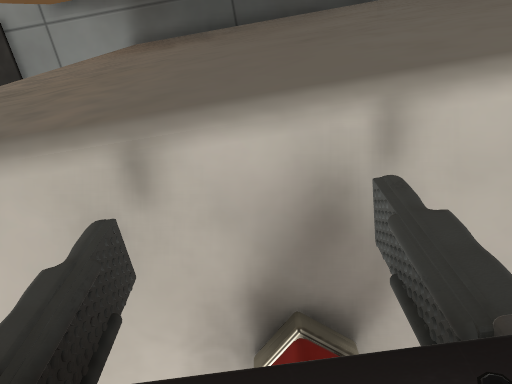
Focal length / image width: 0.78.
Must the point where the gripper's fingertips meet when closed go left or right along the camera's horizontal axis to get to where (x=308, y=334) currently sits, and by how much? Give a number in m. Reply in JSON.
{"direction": "right", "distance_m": 0.028}

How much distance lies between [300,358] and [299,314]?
0.038 meters

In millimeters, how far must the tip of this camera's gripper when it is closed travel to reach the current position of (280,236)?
34

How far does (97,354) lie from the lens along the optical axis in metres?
0.119

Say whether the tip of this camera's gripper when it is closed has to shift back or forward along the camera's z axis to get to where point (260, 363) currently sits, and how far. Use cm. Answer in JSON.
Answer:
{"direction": "forward", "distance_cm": 4.8}

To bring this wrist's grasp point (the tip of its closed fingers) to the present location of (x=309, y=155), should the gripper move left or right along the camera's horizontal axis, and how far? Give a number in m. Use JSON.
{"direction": "right", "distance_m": 0.025}

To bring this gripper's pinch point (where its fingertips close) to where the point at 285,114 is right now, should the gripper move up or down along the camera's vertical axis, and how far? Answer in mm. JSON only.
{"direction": "up", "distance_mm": 46}

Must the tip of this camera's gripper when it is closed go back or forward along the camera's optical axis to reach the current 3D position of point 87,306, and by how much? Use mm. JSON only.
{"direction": "back", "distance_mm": 33}

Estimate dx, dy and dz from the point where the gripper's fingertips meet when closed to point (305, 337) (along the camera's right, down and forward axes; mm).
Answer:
(27, 54, 37)

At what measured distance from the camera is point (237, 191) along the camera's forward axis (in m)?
0.173

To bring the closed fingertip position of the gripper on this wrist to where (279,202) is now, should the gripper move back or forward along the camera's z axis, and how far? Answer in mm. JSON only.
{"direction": "forward", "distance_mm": 23}

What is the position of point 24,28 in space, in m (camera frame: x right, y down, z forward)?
(-0.594, -0.420, 1.029)

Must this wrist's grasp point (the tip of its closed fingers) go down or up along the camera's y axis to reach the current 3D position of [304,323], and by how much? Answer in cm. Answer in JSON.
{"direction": "down", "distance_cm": 4.9}

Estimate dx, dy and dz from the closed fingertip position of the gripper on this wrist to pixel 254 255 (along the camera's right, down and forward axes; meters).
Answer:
(0.002, 0.015, 0.034)

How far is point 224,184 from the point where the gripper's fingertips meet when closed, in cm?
2.8

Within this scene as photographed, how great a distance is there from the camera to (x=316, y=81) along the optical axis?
6.88 inches

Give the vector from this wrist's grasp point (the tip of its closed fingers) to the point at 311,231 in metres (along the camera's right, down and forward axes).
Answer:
(0.028, 0.003, 0.029)

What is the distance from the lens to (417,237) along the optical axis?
0.349 feet

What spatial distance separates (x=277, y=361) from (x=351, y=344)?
1.98 inches
